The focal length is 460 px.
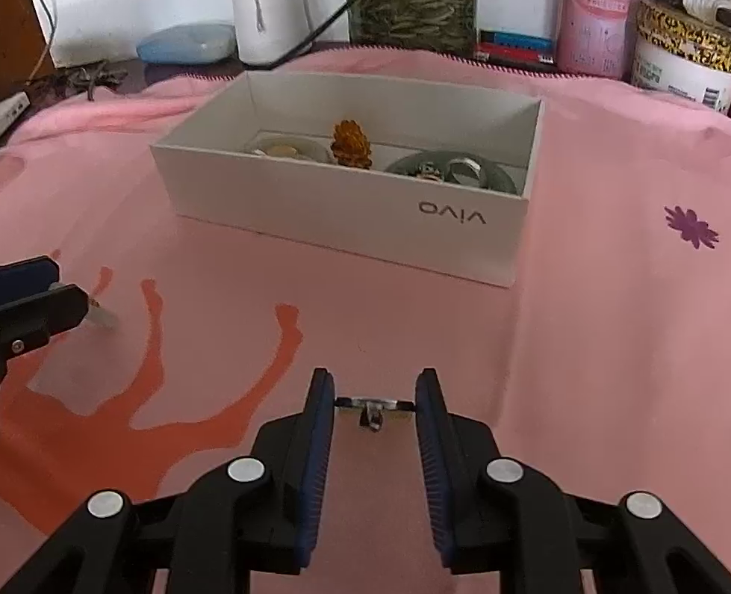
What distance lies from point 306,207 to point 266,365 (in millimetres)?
71

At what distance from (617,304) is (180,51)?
1.590ft

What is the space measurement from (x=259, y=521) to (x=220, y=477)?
0.01 metres

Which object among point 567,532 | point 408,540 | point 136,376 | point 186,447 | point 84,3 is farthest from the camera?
point 84,3

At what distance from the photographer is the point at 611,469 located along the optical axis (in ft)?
0.43

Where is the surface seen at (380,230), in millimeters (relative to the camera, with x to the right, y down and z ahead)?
(6, -28, 191)

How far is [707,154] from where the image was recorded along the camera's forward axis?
0.777ft

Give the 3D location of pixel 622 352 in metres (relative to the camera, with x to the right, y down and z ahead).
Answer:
(0.100, 0.023, 0.159)

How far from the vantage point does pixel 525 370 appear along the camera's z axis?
0.16m

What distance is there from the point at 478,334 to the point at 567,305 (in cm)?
4.1

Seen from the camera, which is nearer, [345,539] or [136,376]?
[345,539]

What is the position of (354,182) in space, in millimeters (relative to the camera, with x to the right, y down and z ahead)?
(-4, -45, 177)

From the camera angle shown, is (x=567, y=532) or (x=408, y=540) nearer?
(x=567, y=532)

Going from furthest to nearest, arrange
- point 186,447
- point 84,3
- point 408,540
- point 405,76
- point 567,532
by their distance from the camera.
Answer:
point 84,3
point 405,76
point 186,447
point 408,540
point 567,532

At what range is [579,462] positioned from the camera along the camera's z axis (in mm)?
134

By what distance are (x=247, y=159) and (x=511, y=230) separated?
0.375ft

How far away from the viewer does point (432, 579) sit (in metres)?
0.12

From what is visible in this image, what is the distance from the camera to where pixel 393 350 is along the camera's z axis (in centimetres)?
17.3

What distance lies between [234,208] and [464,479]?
0.18m

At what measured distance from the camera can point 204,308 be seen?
19.5 cm

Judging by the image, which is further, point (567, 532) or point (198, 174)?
point (198, 174)

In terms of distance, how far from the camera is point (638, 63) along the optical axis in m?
0.29

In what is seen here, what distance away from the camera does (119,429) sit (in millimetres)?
156
